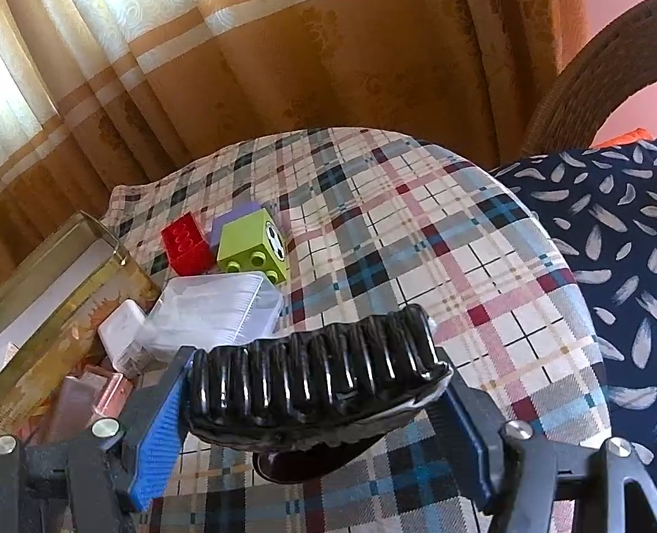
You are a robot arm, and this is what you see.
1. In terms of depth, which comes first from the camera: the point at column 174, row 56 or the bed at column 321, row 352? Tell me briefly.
I can't tell, because I don't see any bed.
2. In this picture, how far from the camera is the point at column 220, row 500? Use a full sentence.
Relative to the camera, the point at column 220, row 500 sits at a depth of 134 millimetres.
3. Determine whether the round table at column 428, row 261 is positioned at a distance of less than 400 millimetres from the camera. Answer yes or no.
yes
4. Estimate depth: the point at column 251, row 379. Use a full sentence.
The point at column 251, row 379 sits 91 millimetres from the camera.
